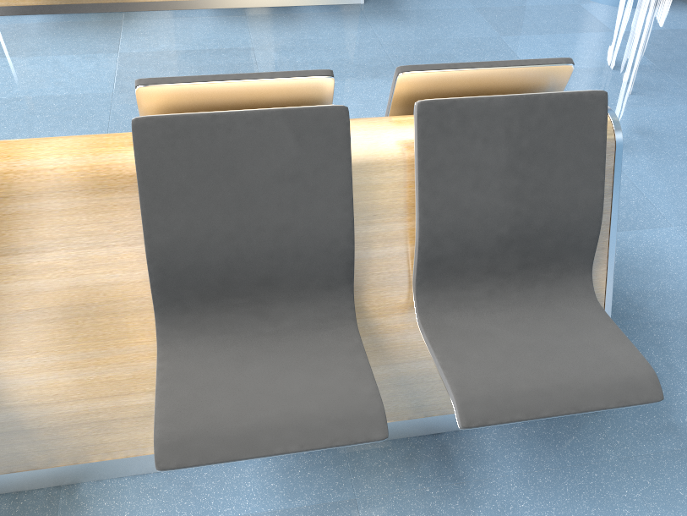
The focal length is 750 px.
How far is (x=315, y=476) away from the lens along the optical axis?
1.99 meters

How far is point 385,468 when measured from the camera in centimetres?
202

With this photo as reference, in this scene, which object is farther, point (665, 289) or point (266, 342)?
point (665, 289)

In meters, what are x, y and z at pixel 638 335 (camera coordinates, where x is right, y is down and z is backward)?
(0.96, 0.25, -2.45)

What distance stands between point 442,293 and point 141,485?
3.02 feet

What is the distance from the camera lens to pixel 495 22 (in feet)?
15.2

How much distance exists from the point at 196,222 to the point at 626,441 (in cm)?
133

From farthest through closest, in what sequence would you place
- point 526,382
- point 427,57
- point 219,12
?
point 219,12
point 427,57
point 526,382

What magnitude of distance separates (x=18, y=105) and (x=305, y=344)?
2.46 metres

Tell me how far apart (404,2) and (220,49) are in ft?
4.52

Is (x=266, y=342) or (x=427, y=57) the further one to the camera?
(x=427, y=57)

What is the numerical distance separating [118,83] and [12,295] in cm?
227

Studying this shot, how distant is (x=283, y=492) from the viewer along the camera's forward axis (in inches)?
76.8

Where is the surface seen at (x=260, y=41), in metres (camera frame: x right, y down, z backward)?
(-0.48, -1.24, -4.28)

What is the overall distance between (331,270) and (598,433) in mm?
926

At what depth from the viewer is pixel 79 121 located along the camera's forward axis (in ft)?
11.4

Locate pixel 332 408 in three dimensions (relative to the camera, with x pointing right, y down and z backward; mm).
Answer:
(-24, 328, -1641)

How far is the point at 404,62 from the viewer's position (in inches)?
162

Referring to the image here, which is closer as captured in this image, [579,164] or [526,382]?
[526,382]

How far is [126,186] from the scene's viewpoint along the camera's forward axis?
1.75 m

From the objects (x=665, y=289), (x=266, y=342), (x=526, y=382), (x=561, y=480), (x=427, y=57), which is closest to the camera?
(x=526, y=382)

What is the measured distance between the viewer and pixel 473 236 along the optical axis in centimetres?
187

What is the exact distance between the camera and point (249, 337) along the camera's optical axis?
6.05 ft
